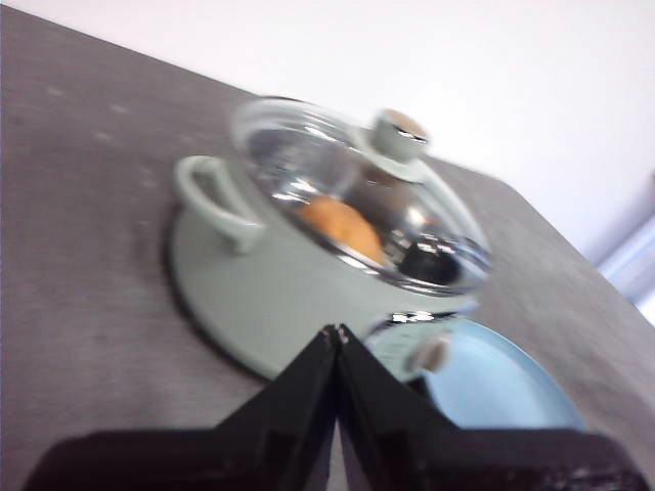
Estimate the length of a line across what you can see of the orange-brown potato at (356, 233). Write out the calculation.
Physical size ≈ 7.5 cm
Edges: (310, 202), (383, 251)
Apparent size = √((383 − 310)² + (251 − 202)²) = 88 px
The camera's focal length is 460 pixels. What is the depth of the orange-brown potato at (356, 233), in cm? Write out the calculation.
Depth = focal length × physical size ÷ apparent size = 460 × 7.5 ÷ 88 = 39.2 cm
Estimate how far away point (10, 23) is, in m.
0.58
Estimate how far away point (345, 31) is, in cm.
80.2
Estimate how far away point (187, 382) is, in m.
0.33
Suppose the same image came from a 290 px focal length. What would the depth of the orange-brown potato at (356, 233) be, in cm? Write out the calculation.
Depth = focal length × physical size ÷ apparent size = 290 × 7.5 ÷ 88 = 24.7 cm
